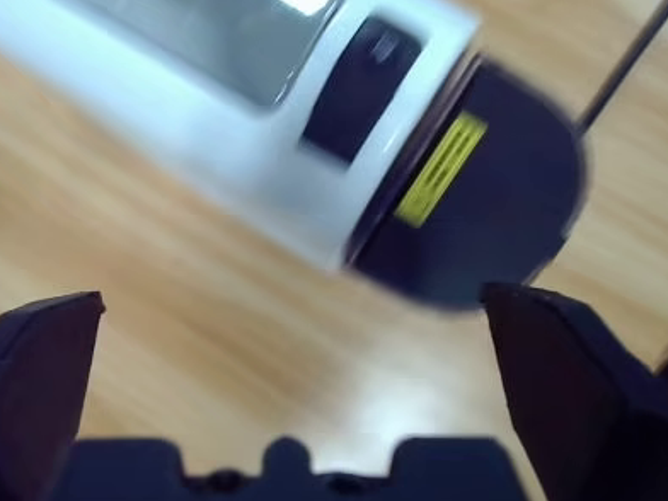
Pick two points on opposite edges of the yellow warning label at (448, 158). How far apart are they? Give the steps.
Actual span ≈ 5.0 cm
Endpoints: (407, 221), (476, 117)
Span in pixels = √((476 − 407)² + (221 − 117)²) = 125 px
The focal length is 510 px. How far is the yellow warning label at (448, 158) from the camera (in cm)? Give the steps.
Distance = focal length × actual span / span in pixels = 510 × 5.0 / 125 = 20.4 cm
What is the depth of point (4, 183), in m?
0.42
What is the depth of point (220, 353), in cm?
40.2
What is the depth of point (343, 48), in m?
0.16
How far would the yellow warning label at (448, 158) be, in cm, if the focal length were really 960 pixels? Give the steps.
Distance = focal length × actual span / span in pixels = 960 × 5.0 / 125 = 38.4 cm
